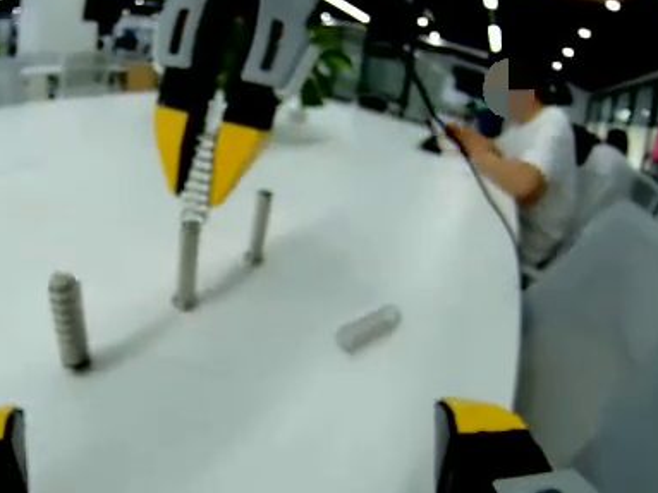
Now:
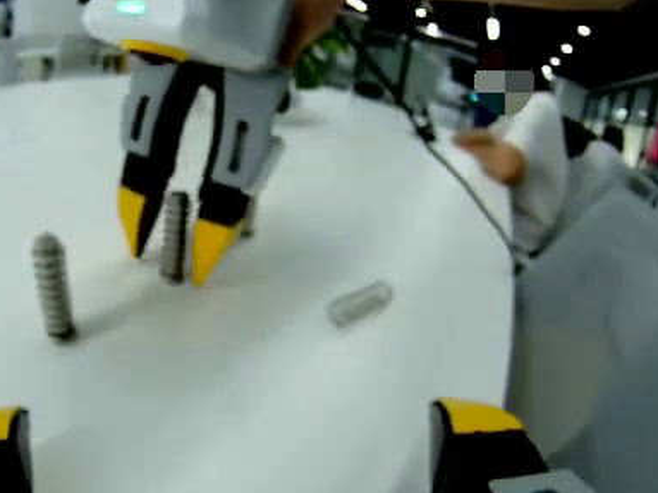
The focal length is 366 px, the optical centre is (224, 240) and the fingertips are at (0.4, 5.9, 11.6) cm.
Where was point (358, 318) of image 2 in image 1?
[367, 343]
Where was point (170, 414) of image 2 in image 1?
[184, 441]
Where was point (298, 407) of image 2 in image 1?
[308, 433]
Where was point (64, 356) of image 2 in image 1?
[79, 386]
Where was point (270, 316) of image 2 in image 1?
[281, 343]
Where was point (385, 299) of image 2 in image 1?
[393, 323]
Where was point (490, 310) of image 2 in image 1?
[498, 328]
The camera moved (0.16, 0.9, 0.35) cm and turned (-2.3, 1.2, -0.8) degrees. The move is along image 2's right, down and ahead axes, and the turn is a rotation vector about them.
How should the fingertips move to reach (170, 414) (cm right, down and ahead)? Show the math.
Same point in image 1: (184, 441)
Lens distortion: too large to triangulate
Estimated depth: about 14.5 cm
Right of the camera: about -2.3 cm
Down from the camera: about 7.6 cm
From the fingertips = (right, down, depth) - fingertips = (-2.3, 7.6, 14.5) - (0.4, 5.9, 11.6) = (-2.7, 1.7, 2.9) cm
Between the fingers? no
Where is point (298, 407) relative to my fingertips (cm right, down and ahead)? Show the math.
Same point in image 1: (308, 433)
Lens distortion: too large to triangulate
Estimated depth: about 15.6 cm
Right of the camera: about 3.4 cm
Down from the camera: about 7.8 cm
From the fingertips = (right, down, depth) - fingertips = (3.4, 7.8, 15.6) - (0.4, 5.9, 11.6) = (3.0, 1.9, 4.0) cm
Between the fingers? no
